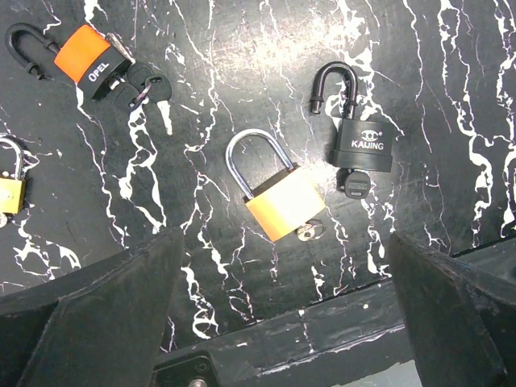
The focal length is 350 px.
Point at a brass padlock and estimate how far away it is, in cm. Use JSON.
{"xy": [285, 203], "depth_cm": 34.4}
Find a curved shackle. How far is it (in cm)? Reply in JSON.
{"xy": [251, 132], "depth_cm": 33.4}
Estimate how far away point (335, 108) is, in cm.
34.7
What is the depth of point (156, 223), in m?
0.343
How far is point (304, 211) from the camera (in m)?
0.349
